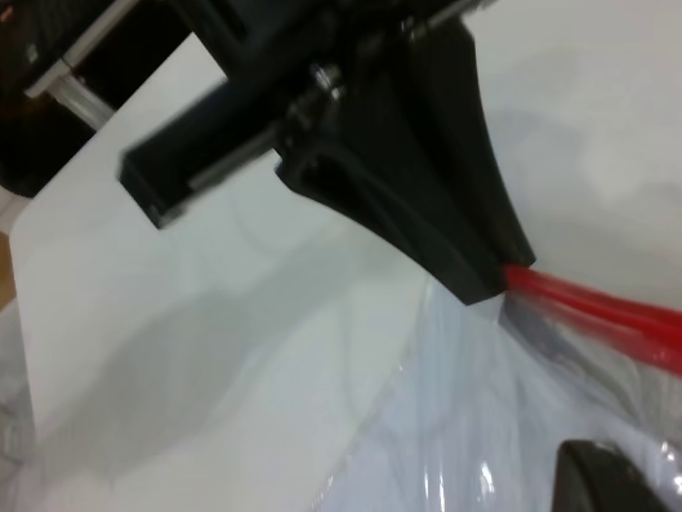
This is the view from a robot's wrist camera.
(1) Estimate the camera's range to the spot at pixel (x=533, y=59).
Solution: ~47.1cm
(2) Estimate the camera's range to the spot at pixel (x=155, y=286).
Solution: ~58.6cm
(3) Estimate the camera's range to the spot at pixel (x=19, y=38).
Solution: ~123.5cm
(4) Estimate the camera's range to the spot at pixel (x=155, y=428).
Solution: ~50.3cm
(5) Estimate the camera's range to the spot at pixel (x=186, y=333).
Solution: ~53.4cm
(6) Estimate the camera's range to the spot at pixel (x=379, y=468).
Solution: ~38.3cm
